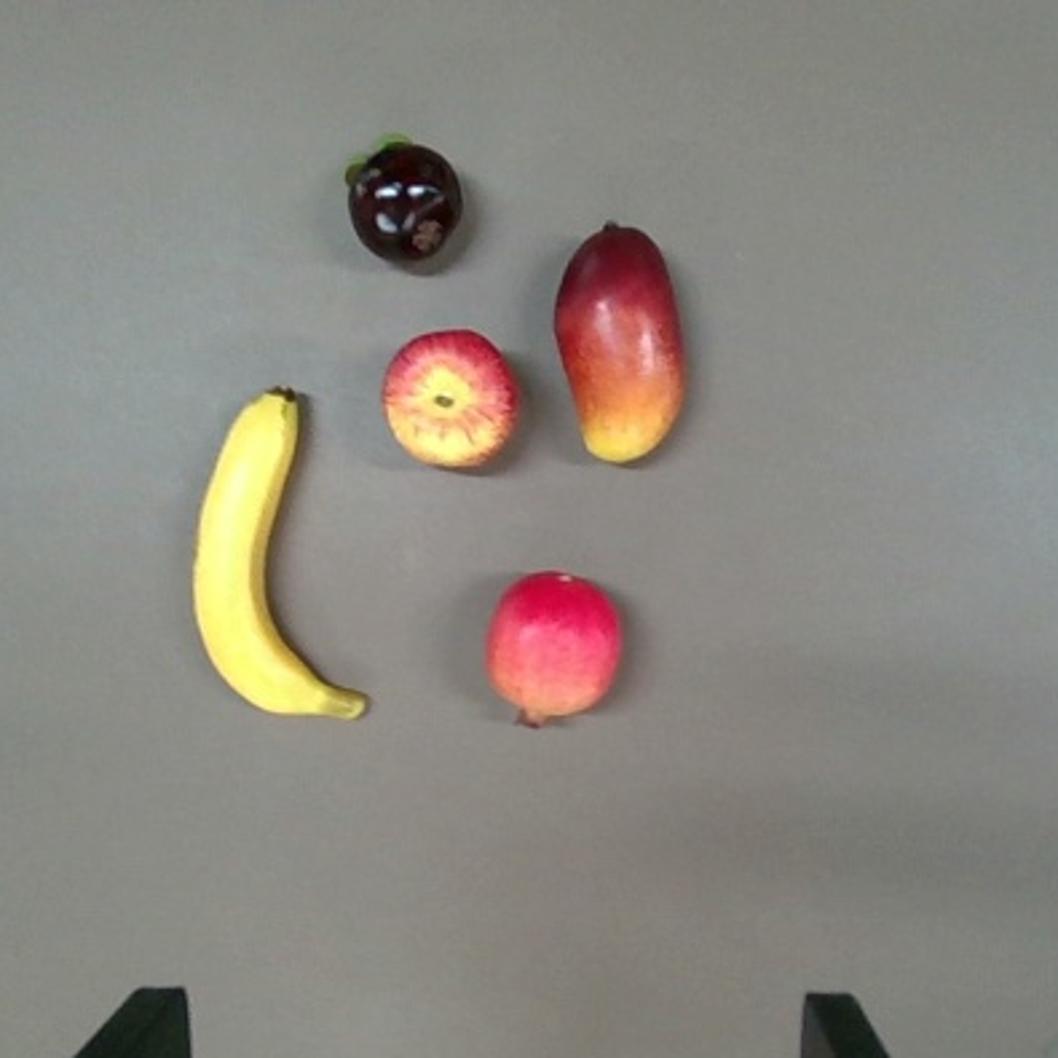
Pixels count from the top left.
<question>Getting the banana located at (250,654) to the apple located at (448,395) means moving it which way on screen, right or left?</question>
<answer>right</answer>
<question>Which way in the image, up or down, should the robot move the banana located at (250,654) to put it at the apple located at (448,395)?</question>
<answer>up</answer>
<question>I need to know whether the apple located at (448,395) is too wide for fingers that open to 2.9 cm. Is it? True or false?</question>
<answer>true</answer>
